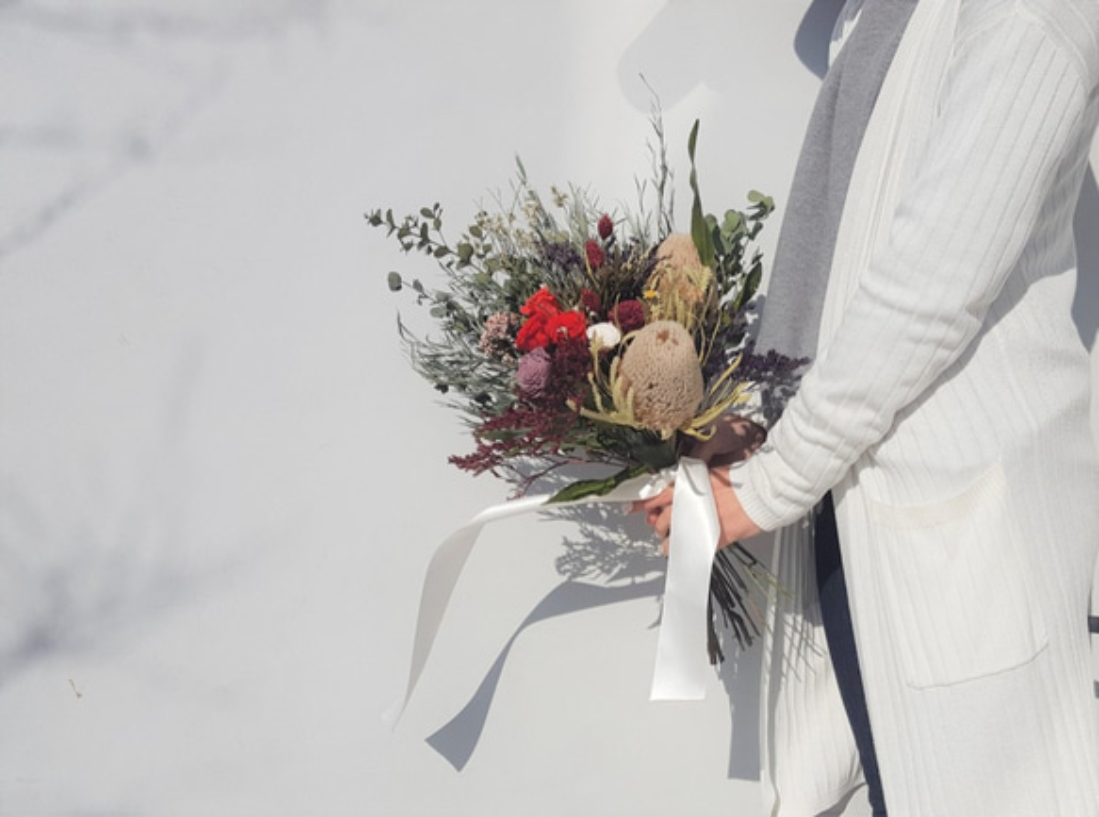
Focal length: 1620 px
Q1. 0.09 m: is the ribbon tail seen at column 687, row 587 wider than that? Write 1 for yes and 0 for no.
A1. 0

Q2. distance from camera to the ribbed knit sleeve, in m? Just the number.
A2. 1.31

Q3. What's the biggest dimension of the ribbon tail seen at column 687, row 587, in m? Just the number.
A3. 0.22

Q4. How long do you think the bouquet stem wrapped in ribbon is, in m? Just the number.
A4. 0.53

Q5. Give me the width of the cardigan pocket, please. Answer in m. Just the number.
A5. 0.15

